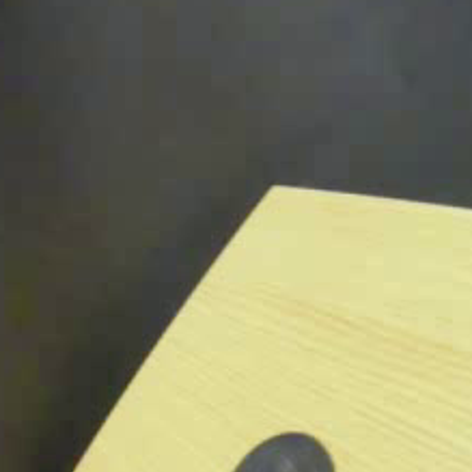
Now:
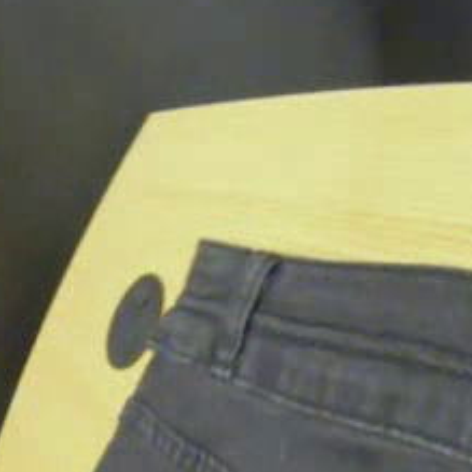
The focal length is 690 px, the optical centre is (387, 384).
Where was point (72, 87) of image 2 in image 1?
[184, 126]
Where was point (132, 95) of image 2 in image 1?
[248, 153]
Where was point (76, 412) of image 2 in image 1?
out of view
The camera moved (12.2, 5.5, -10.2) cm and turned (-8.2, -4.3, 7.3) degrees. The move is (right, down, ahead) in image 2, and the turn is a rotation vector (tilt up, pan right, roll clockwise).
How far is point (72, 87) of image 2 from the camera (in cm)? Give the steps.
In image 1: (184, 126)
Lens distortion: too large to triangulate
Estimated depth ≈ 42.2 cm
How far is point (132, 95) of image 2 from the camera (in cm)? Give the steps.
In image 1: (248, 153)
Lens distortion: too large to triangulate
Estimated depth ≈ 45.6 cm
